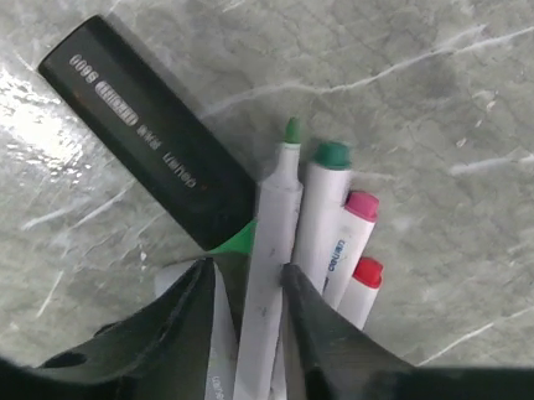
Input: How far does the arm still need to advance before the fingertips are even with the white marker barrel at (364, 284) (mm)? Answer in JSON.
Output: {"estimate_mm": 13}
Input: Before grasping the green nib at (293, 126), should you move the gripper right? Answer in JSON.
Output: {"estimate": true}
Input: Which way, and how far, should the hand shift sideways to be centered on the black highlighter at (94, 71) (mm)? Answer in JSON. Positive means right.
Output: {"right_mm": -42}
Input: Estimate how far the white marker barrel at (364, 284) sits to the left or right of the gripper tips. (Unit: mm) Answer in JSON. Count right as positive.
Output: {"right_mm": 41}
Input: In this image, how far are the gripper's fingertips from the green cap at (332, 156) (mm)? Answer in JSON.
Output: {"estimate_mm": 44}
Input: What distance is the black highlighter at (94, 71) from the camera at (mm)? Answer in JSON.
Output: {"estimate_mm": 131}
